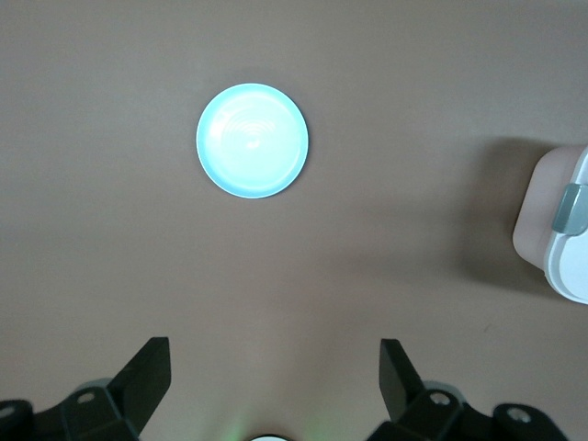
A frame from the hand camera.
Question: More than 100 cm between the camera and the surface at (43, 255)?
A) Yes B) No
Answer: B) No

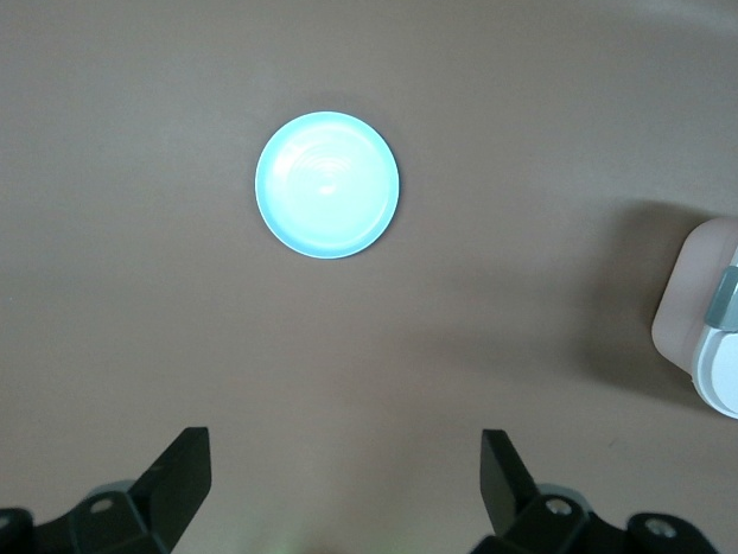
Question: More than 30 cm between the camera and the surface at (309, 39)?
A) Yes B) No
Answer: A) Yes

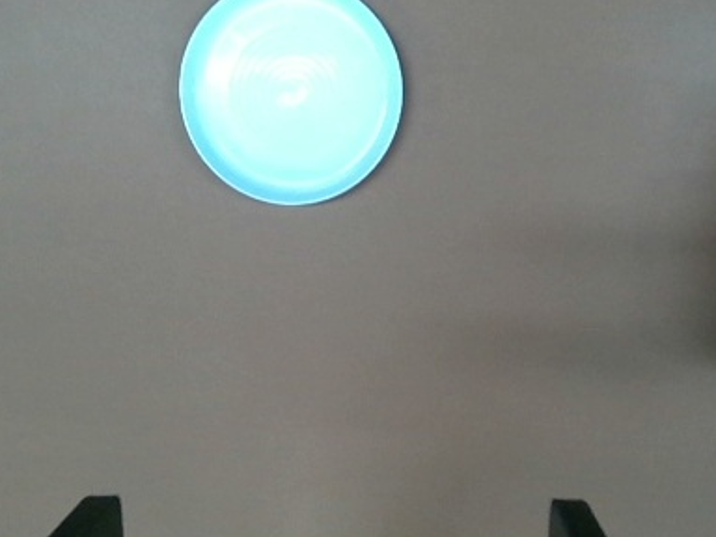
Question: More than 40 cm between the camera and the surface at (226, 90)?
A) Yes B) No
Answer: A) Yes

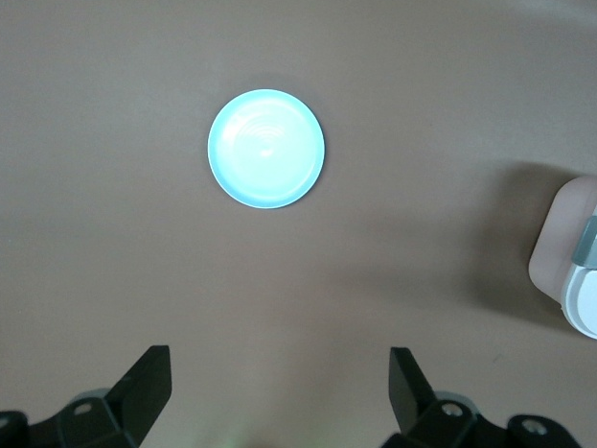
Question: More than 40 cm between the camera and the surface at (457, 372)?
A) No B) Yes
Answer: B) Yes

